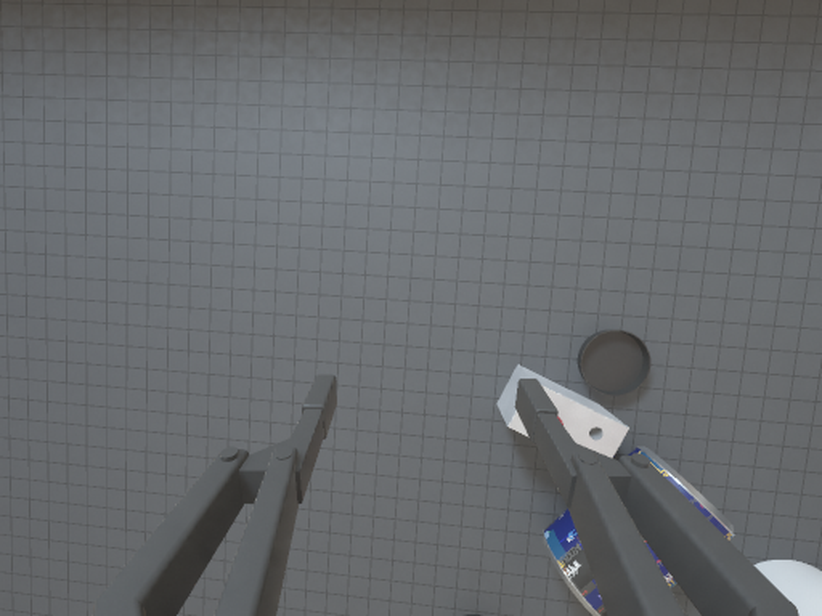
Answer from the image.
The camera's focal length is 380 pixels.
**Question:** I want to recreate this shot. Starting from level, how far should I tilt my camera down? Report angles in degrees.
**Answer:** 84 deg

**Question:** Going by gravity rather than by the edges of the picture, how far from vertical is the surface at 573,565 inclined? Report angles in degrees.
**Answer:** 40 deg

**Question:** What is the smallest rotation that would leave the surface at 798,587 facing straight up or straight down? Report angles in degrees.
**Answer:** 86 deg

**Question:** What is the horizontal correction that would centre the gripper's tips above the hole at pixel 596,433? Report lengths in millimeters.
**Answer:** 132 millimetres

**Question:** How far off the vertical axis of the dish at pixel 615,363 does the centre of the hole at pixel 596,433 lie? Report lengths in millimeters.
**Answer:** 51 millimetres

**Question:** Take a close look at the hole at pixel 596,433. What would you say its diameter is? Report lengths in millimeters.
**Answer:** 10 millimetres

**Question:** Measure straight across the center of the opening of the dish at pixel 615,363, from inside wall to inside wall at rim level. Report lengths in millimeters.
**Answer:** 52 millimetres

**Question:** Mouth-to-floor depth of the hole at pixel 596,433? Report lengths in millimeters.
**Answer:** 14 millimetres

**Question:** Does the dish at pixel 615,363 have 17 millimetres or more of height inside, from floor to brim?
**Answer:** No

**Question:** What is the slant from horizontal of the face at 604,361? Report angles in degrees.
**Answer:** 0 deg

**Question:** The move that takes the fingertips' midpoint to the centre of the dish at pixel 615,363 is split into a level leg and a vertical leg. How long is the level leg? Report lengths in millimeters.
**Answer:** 148 millimetres

